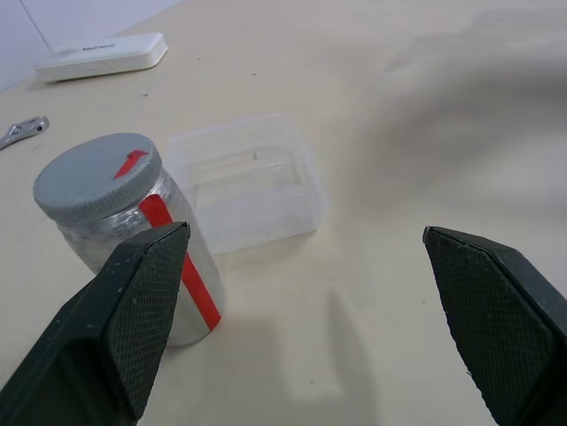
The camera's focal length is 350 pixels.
Query: Say which is nearer to the lens: the spot at column 508, row 313 or the jar at column 121, row 227. Reply in plain English.
Result: The spot at column 508, row 313 is nearer.
Query: How much extra depth does the box at column 249, row 182 have over the spot at column 97, row 278? Reply in plain English.
Result: The box at column 249, row 182 sits 21.7 cm further back.
Query: Compute the depth difference, the spot at column 281, row 383 minus the spot at column 142, row 351. Reply in plain English.
Result: by 11.2 cm
Query: which is deeper the spot at column 145, row 324 or the spot at column 326, row 376
Reply in plain English.
Result: The spot at column 326, row 376 is further.
Query: Find the distance between the spot at column 120, row 388 and the camera. Reply in plain English.
Result: Roughly 6.2 cm.
